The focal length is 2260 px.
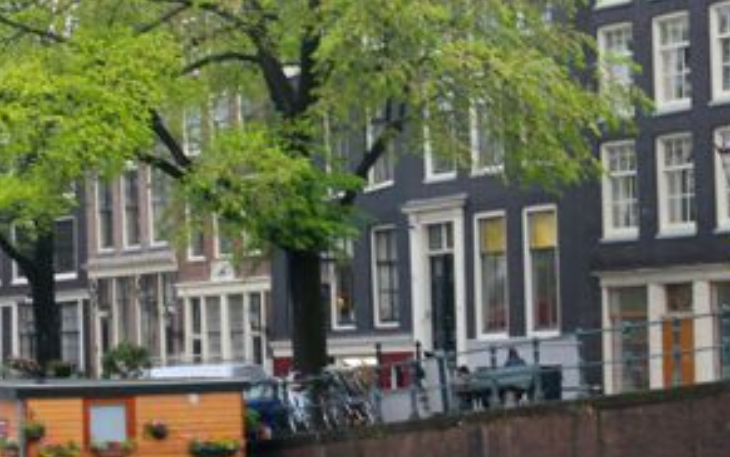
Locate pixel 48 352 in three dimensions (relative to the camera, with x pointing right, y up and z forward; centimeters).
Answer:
(-610, -240, 4359)

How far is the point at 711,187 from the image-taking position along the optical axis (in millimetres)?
43623

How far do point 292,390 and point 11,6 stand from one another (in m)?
7.99

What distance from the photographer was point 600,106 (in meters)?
35.8

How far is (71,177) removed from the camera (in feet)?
125

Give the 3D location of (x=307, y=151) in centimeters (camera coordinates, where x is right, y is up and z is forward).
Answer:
(-95, 126, 3738)

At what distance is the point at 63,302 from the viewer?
62989mm

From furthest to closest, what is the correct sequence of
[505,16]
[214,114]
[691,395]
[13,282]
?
1. [13,282]
2. [214,114]
3. [505,16]
4. [691,395]

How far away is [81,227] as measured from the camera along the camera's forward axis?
62176 mm

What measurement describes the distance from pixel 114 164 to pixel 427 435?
25.2 ft

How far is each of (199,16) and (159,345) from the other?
76.1 feet

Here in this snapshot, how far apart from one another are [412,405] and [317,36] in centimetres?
599

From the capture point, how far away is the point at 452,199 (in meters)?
48.7

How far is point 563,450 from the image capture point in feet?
101

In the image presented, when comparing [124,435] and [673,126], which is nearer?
[124,435]

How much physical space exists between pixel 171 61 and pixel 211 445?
6152 millimetres

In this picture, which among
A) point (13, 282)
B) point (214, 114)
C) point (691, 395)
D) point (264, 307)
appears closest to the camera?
point (691, 395)

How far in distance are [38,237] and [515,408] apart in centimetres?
1599

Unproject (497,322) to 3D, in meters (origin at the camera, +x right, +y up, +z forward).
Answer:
(2.82, -2.00, 48.38)

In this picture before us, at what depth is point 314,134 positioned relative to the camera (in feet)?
118

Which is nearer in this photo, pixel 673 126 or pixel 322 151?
pixel 322 151

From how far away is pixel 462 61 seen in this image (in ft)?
110

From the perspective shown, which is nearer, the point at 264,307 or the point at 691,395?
the point at 691,395
